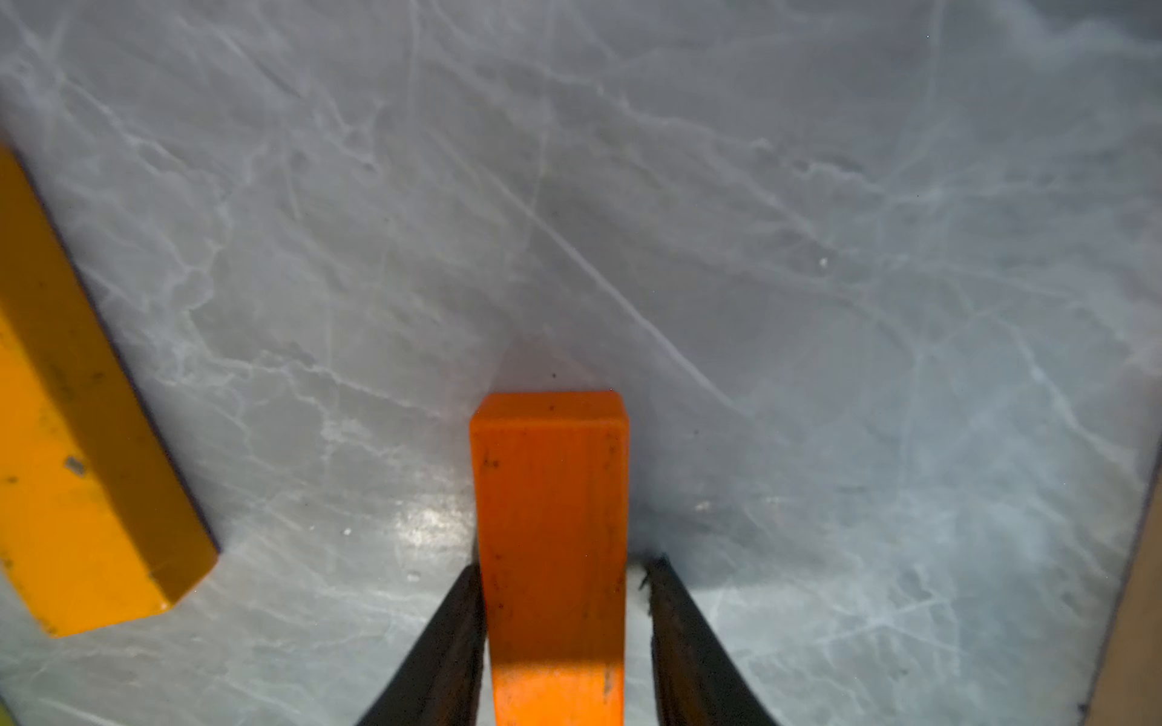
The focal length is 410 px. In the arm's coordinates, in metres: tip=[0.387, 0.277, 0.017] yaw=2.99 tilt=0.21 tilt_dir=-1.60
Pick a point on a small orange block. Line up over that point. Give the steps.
Small orange block: pixel (549, 478)
Going straight down, the gripper lands at: (571, 587)
Error right in the picture ≈ -0.004 m
Error up in the picture ≈ 0.033 m
Picture right, in the arm's axes = (cos(yaw), sin(yaw)) = (cos(2.99), sin(2.99)) = (-0.989, 0.151)
Picture up, in the arm's axes = (-sin(yaw), cos(yaw)) = (-0.151, -0.989)
Move = error right * picture right + error up * picture up = -0.004 * (-0.989, 0.151) + 0.033 * (-0.151, -0.989) = (-0.001, -0.033) m
Target = tip + move = (0.387, 0.277) + (-0.001, -0.033) = (0.386, 0.244) m
Length of the move = sqrt((-0.001)^2 + (-0.033)^2) = 0.033 m
Lined up before moving (within 0.02 m)? 0.033 >= 0.02, so no
